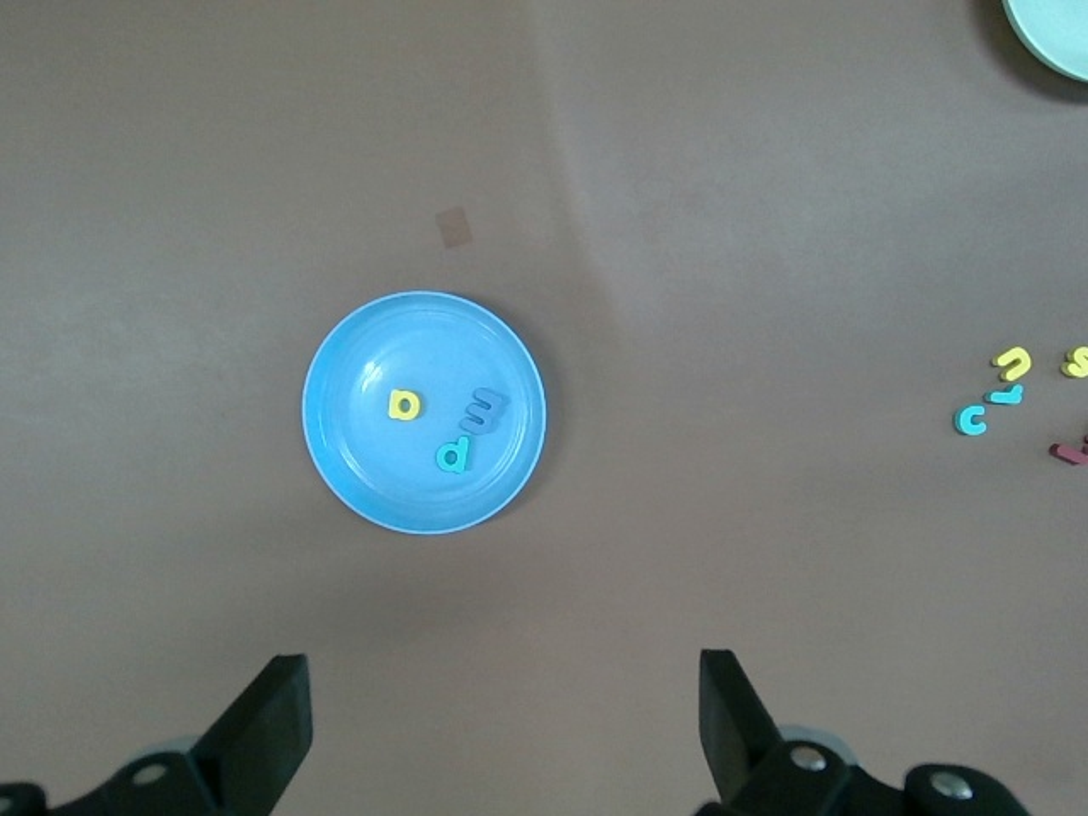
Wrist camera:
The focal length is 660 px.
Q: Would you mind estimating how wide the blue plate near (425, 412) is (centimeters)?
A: 19.6 centimeters
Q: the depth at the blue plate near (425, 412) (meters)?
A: 0.552 meters
